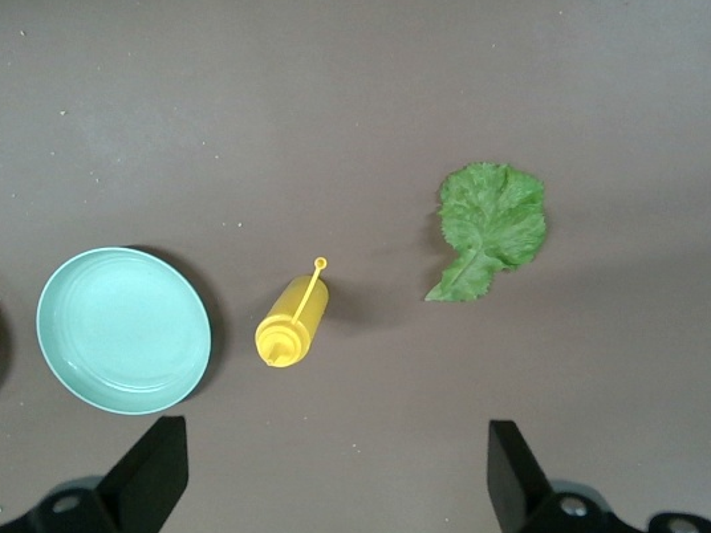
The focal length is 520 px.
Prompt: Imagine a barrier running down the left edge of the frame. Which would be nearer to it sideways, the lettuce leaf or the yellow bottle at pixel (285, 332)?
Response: The yellow bottle

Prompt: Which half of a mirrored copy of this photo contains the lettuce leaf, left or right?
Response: Left

